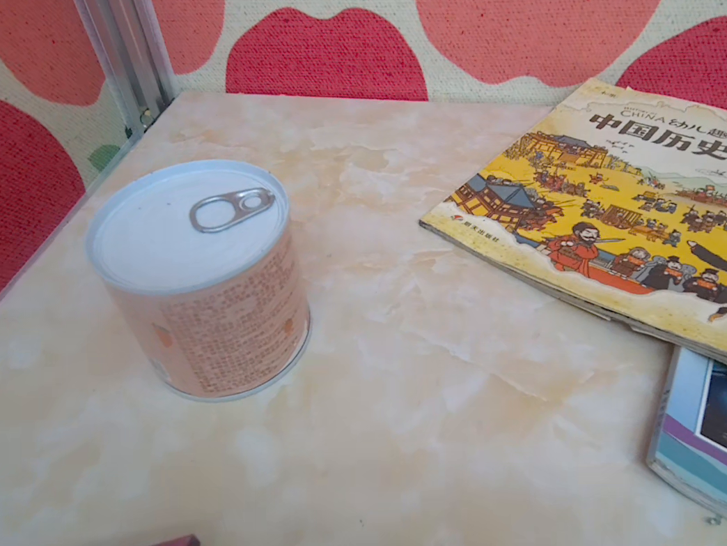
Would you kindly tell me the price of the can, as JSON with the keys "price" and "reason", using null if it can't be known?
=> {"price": null, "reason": "The photo does not show what the can cost."}
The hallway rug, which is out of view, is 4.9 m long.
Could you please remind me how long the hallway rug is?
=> 4.9 m long
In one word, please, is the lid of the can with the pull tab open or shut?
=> Shut
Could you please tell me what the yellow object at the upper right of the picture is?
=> It is an illustrated book with Chinese writing on its cover.
How far is the can at [203, 277] from where the picture was taken? I need it in centimetres. Just the number.
=> 15.8
Width across the can at [203, 277], please. I need it in centimetres. Just the number.
=> 6.4
